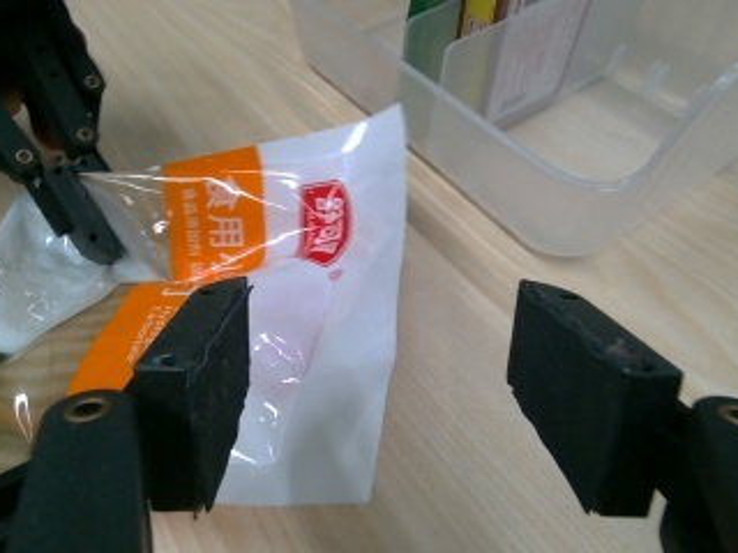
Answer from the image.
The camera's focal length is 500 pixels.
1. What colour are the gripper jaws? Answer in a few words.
They are black.
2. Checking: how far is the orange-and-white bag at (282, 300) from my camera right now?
around 18.6 cm
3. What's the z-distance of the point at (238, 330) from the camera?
around 9.1 cm
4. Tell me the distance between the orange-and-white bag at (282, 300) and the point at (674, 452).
around 13.8 cm
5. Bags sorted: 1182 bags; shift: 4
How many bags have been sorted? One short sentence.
1182 bags have been sorted.
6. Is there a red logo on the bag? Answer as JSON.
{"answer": "yes"}
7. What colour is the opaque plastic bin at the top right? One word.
Translucent
